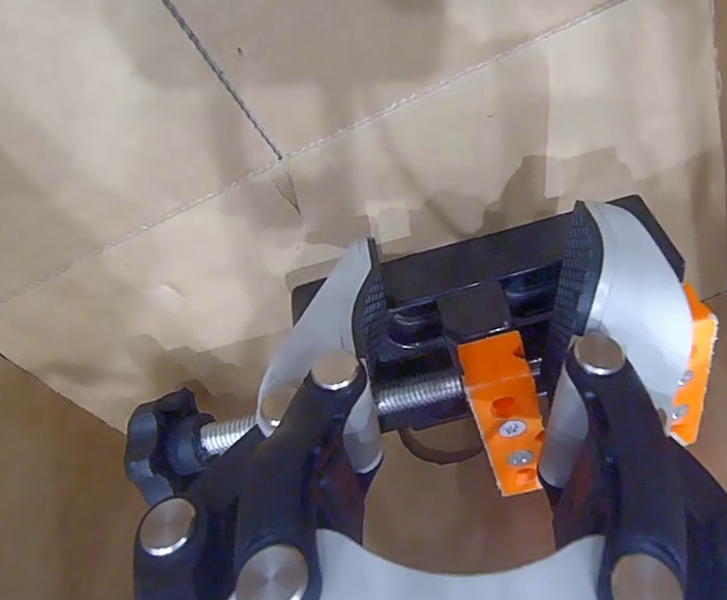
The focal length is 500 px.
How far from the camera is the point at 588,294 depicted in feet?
0.302

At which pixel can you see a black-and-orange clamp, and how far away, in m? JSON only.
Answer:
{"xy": [496, 390], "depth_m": 0.122}

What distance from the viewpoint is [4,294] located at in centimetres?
15.8

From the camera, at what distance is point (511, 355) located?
12.4 centimetres

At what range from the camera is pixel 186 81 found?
11.7 cm

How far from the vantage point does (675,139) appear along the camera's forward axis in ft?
0.422

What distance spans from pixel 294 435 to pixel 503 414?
0.062 meters

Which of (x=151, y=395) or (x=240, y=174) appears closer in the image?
(x=240, y=174)

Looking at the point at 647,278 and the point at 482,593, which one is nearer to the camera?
the point at 482,593

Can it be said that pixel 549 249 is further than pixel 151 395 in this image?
No

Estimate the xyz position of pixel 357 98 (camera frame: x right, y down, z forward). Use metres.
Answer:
(-0.003, -0.048, 0.121)

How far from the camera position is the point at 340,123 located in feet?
0.411

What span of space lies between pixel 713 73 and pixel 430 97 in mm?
80

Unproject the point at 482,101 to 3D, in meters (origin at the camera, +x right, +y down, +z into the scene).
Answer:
(0.030, -0.050, 0.121)

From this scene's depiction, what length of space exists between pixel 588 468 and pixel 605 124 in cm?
9.4

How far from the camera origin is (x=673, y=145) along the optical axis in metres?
0.130

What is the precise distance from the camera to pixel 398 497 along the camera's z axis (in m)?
0.195

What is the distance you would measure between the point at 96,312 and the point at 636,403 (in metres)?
0.150
